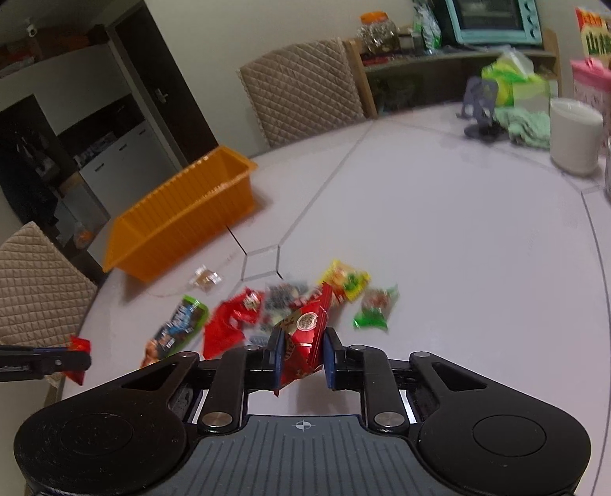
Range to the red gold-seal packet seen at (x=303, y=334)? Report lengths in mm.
roughly 131 millimeters
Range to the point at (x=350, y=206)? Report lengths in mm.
roughly 368 millimeters
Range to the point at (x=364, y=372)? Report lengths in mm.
roughly 78 millimeters
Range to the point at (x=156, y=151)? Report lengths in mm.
roughly 2723 millimeters
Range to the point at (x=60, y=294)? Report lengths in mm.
roughly 747 millimeters
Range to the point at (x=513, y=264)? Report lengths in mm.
roughly 220 millimeters
